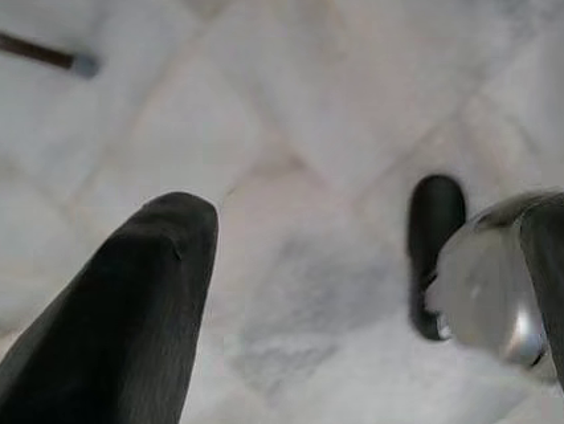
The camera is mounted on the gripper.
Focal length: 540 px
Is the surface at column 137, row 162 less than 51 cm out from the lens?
no
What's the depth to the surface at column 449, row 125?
60.0 cm
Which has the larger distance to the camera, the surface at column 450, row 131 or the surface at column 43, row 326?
the surface at column 450, row 131
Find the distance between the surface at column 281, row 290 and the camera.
64.5 cm
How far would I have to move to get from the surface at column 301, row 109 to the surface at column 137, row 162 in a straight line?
20.5 cm
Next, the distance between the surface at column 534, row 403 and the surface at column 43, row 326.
67.3 cm
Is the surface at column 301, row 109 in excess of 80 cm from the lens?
no
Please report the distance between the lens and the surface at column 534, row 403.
61.7 cm
